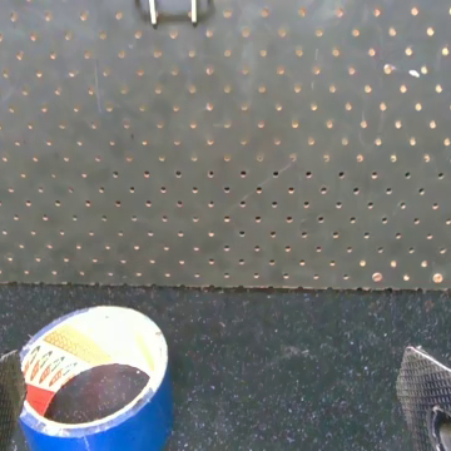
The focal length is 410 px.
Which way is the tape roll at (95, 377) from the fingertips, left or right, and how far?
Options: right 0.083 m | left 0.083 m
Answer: left 0.083 m
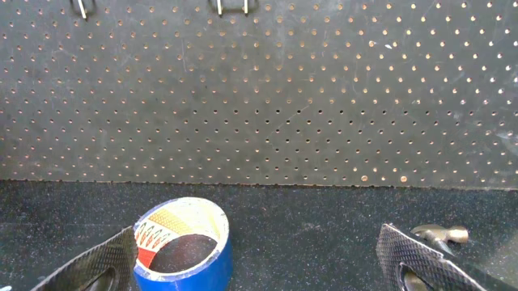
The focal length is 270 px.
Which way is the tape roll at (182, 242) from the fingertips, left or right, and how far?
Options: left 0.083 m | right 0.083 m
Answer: left 0.083 m
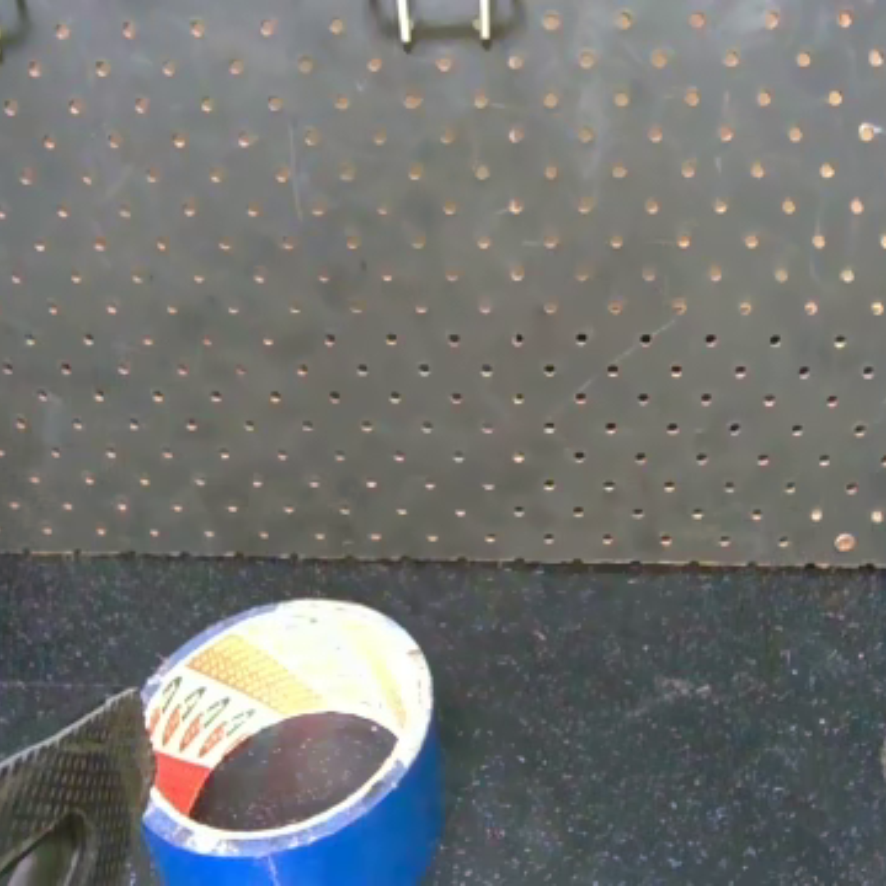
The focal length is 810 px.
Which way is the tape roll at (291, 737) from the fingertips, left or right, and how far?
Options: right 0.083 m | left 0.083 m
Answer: left 0.083 m
